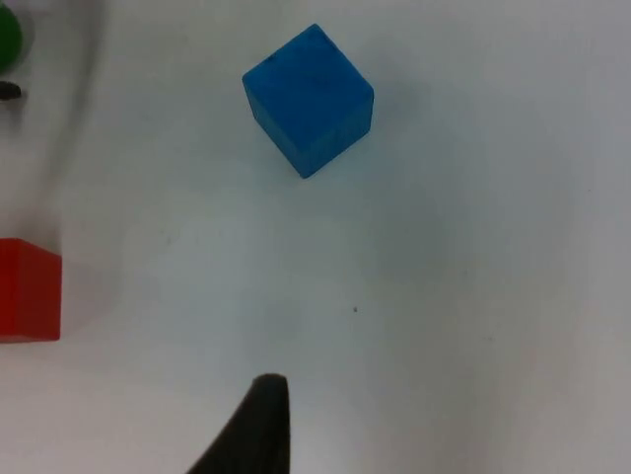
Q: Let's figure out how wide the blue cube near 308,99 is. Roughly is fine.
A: 0.06 m.
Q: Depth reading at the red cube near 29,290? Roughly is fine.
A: 0.30 m.
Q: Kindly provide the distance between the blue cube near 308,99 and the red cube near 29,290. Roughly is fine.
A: 0.17 m.
